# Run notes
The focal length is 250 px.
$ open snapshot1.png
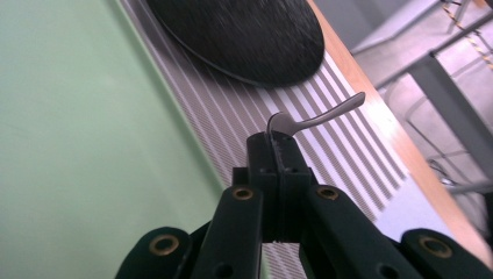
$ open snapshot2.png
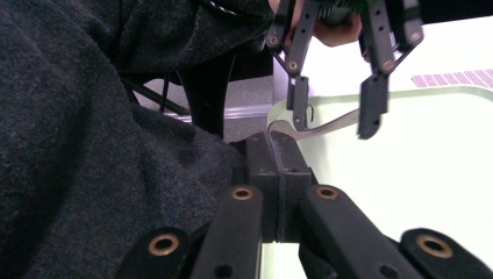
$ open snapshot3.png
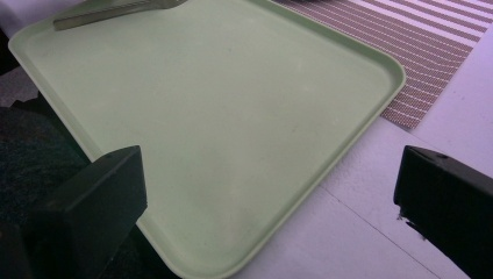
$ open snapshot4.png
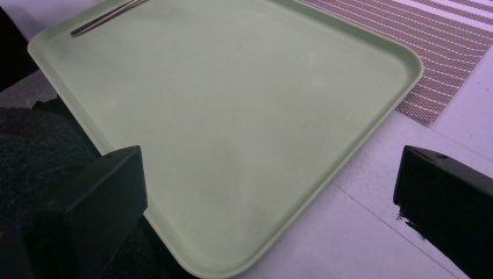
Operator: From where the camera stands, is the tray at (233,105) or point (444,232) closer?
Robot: Point (444,232)
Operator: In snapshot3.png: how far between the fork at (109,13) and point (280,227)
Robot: 35.0 centimetres
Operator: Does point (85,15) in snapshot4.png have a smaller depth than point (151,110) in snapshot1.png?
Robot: No
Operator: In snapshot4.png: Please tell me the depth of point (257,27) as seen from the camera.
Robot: 29.5 centimetres
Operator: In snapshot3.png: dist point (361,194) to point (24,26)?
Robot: 44.7 centimetres
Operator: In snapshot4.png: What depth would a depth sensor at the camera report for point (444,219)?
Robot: 7.1 centimetres
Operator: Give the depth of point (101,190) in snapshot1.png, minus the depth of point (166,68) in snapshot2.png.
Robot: -17.8 centimetres
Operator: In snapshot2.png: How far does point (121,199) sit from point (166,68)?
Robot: 17.9 centimetres
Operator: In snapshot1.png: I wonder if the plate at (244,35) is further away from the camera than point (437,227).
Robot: No
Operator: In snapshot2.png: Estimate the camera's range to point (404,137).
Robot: 27.7 centimetres
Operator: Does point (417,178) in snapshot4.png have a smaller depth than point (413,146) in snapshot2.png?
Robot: Yes
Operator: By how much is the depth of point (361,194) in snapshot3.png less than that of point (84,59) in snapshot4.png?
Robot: 10.9 centimetres
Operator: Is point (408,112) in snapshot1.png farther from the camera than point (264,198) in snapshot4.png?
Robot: Yes
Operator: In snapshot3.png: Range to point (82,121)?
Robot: 23.6 centimetres
